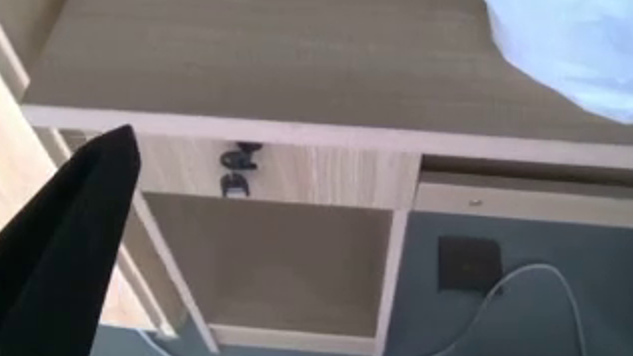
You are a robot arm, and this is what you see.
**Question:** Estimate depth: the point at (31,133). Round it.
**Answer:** 62 cm

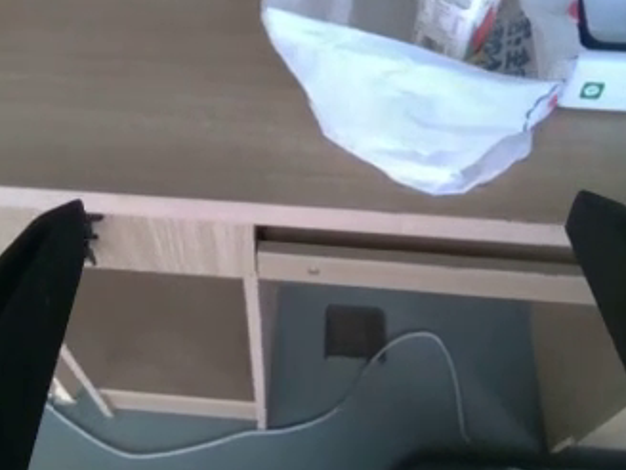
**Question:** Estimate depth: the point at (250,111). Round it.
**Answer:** 56 cm

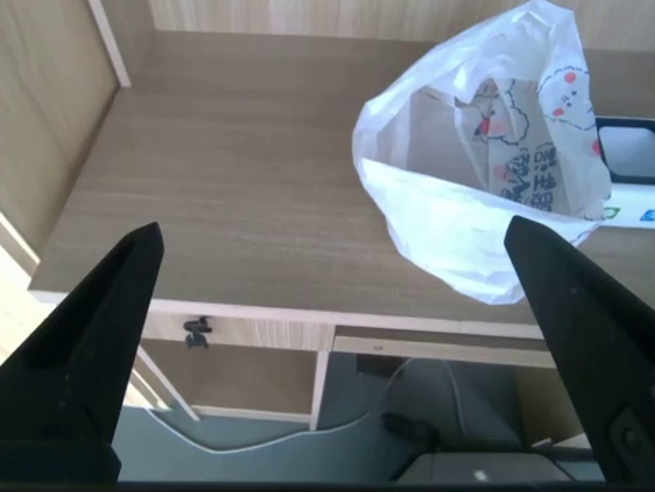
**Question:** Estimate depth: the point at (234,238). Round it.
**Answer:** 49 cm

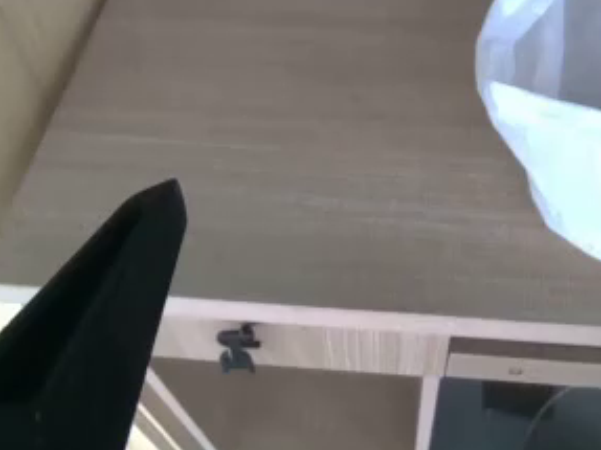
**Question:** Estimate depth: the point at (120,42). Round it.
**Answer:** 61 cm

